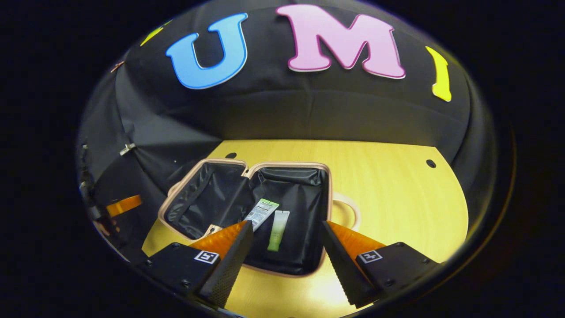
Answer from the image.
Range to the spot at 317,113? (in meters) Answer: Roughly 0.437 meters from the viewpoint.
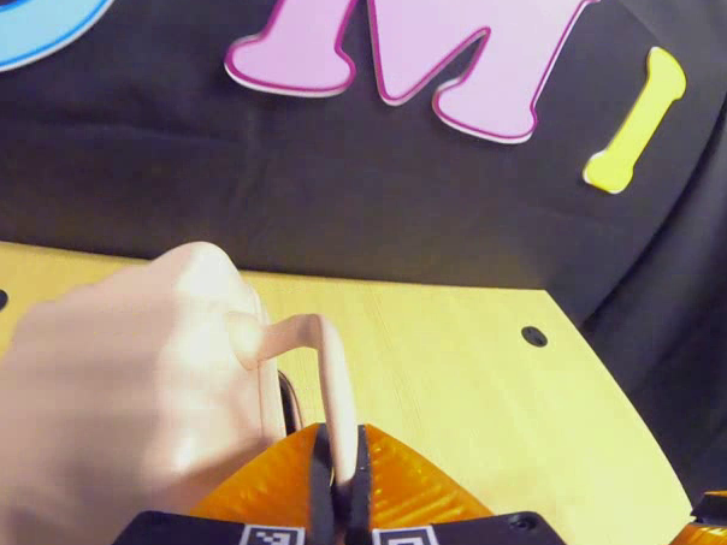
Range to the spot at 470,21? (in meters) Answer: Roughly 0.286 meters from the viewpoint.
